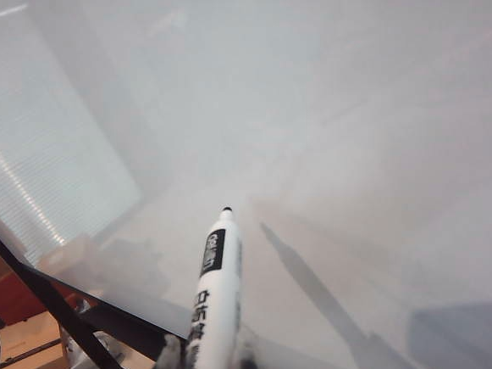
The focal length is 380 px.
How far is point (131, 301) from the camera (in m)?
0.506
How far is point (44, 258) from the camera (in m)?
0.696
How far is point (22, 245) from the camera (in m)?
0.767
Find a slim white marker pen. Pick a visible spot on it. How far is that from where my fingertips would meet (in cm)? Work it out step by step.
Where the fingertips would meet: pixel (207, 352), depth ≈ 9.6 cm
Slim white marker pen: pixel (217, 304), depth ≈ 11.7 cm
Ahead = object depth - fingertip depth = 11.7 - 9.6 = 2.1 cm
Right of the fingertips ≈ 0.1 cm
Down from the fingertips ≈ -0.6 cm
Total distance = sqrt(ahead^2 + right^2 + down^2) = sqrt(2.1^2 + 0.1^2 + (-0.6)^2) = 2.2 cm
